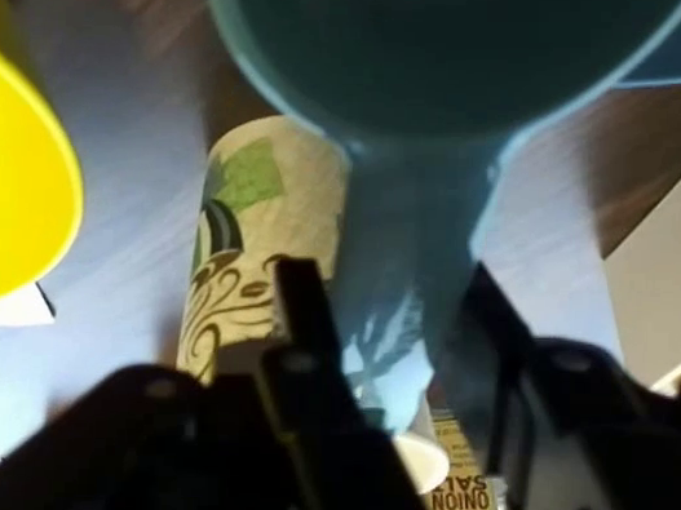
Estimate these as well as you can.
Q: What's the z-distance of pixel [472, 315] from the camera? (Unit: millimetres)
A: It's about 152 millimetres away.
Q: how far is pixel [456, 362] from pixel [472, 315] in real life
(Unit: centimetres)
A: 1.0 centimetres or so.
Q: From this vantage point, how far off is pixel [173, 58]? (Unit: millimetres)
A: The depth is 296 millimetres.
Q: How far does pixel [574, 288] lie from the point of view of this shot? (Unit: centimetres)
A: Close to 45.8 centimetres.
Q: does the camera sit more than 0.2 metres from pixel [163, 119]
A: yes
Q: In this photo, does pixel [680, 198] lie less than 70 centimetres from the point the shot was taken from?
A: yes
